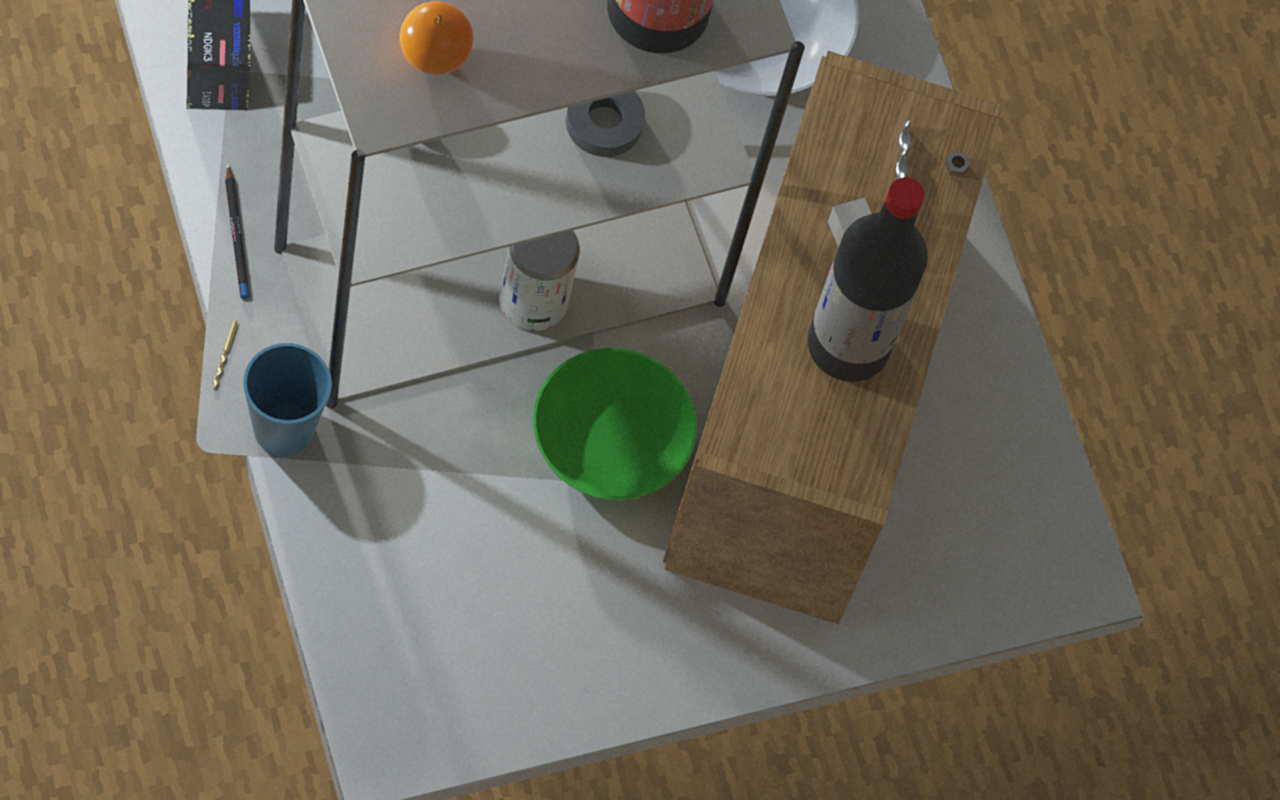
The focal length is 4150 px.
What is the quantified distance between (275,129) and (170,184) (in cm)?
11.7

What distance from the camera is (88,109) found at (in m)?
4.830

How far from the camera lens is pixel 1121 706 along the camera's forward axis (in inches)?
184.10

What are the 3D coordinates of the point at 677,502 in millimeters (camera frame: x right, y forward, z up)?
(35, 3898, -96)

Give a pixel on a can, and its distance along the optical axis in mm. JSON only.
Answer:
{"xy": [539, 281], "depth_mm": 3840}

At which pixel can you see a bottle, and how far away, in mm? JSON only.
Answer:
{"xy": [870, 287], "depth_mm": 3519}

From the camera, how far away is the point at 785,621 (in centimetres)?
386.2

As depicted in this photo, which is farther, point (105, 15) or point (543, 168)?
point (105, 15)

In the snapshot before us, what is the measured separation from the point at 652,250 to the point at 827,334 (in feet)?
1.311

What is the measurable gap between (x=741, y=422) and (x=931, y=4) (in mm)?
1462

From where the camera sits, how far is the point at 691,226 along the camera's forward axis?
157.80 inches

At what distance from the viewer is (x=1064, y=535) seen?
3929 millimetres

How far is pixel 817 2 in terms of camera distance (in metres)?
4.111

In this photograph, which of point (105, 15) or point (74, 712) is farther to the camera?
point (105, 15)

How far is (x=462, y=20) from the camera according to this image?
3.436 m

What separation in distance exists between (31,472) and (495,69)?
4.394 ft

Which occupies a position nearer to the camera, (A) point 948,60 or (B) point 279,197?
(B) point 279,197

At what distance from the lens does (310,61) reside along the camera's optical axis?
13.257 feet

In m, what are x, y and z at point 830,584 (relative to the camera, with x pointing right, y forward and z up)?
(0.174, 3.789, -0.168)
